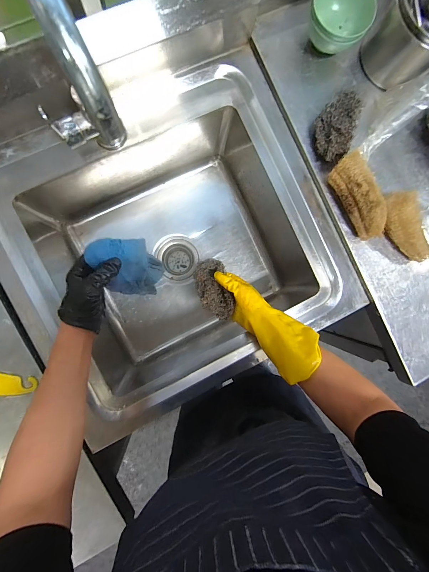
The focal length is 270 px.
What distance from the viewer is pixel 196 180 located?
0.73 meters

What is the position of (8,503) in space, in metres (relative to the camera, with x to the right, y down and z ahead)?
(-0.207, 0.219, 0.273)

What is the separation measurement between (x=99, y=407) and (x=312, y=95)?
705mm

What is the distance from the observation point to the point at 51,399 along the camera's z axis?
0.33m

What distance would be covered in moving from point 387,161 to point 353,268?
0.763ft

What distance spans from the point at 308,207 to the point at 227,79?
284 mm

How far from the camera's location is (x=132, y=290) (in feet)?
1.58

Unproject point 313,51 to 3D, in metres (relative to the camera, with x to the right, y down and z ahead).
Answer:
(0.189, -0.447, 0.519)

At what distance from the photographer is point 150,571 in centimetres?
21.3

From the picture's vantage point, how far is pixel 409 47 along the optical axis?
0.47m

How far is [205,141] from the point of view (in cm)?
65.0

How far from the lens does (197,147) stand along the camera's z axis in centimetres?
64.3

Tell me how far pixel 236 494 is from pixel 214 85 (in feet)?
2.08

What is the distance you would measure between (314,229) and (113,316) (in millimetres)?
525

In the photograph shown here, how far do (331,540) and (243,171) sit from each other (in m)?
0.72

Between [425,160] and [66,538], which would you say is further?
[425,160]

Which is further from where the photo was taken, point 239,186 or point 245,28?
point 239,186

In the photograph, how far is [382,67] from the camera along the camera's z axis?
523 mm

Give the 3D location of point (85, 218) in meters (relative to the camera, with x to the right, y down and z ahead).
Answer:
(-0.334, -0.174, 0.704)

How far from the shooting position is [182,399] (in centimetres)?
52.9

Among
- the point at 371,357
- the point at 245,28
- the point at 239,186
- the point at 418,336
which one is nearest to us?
the point at 245,28

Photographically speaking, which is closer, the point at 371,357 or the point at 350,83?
the point at 350,83

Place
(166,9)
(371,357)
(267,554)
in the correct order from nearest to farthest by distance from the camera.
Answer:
(267,554) → (166,9) → (371,357)
